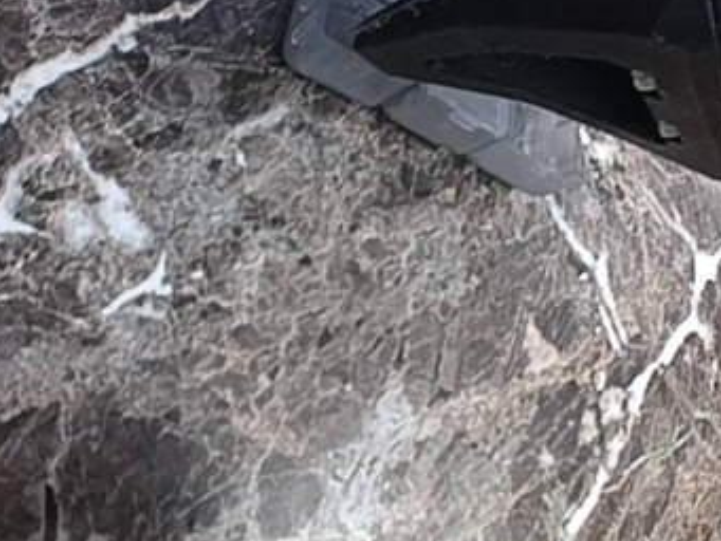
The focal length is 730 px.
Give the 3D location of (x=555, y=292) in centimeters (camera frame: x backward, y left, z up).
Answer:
(-20.3, -5.6, -0.7)

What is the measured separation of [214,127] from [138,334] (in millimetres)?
49

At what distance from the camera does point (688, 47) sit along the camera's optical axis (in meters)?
0.084

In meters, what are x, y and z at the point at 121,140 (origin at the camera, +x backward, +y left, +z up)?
(-0.142, 0.049, 0.026)

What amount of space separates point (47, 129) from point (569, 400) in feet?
0.495

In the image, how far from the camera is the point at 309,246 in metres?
0.162

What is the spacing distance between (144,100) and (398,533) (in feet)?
0.360

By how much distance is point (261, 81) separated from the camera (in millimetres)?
164

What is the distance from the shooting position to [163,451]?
133 millimetres

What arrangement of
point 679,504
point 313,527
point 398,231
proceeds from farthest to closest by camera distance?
point 679,504
point 398,231
point 313,527

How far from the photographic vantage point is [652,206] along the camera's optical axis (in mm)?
243

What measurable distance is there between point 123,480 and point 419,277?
85mm

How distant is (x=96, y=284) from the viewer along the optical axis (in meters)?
0.133

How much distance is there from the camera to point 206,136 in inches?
6.03

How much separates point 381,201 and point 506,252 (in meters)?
0.041

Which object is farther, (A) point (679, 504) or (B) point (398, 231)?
(A) point (679, 504)

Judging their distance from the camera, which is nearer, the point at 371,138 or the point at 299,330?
the point at 299,330

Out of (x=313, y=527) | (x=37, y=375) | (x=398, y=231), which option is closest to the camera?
(x=37, y=375)

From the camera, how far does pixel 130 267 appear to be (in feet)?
0.452

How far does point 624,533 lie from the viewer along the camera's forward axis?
0.197 meters

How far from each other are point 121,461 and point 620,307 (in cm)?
15.7

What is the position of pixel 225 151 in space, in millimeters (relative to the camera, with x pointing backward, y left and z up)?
(-155, 30, 26)

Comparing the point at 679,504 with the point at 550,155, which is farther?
the point at 679,504
